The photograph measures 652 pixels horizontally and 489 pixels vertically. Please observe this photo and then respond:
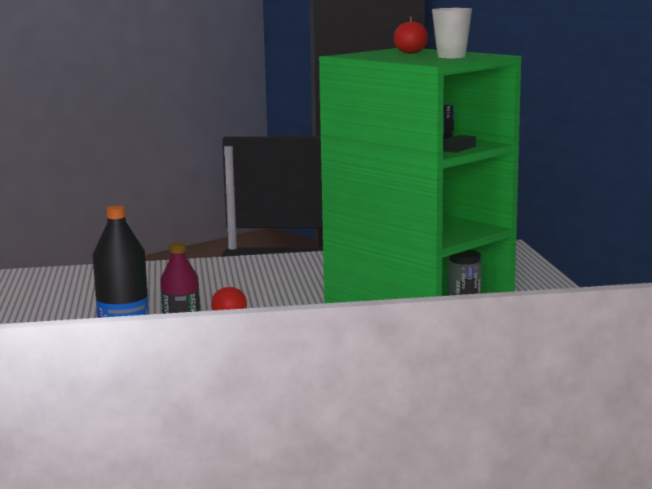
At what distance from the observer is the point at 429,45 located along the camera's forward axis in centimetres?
489.3

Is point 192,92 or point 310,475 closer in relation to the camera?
point 310,475

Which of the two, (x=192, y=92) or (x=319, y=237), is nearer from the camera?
(x=319, y=237)

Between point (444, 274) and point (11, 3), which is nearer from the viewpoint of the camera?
point (444, 274)

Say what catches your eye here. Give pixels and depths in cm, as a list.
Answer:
- block (459, 143): 208.6 cm
- jar (464, 273): 217.5 cm

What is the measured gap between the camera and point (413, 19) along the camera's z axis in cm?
480.8

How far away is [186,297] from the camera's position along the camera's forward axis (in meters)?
2.02

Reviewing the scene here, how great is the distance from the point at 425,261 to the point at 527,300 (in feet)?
1.80

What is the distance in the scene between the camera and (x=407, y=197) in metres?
2.08

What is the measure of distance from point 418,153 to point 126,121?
11.494ft

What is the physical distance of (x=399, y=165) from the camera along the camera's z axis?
2.08 meters

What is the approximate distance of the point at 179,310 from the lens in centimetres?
202.3

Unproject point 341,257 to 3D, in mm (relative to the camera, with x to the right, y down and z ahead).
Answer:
(30, 27, 2246)

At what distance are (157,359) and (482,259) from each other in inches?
37.84

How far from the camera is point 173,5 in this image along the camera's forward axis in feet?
17.64

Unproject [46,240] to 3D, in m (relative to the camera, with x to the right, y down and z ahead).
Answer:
(-1.293, -0.017, 5.169)

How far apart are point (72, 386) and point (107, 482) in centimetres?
14.6

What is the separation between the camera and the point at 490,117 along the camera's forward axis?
2.18 m
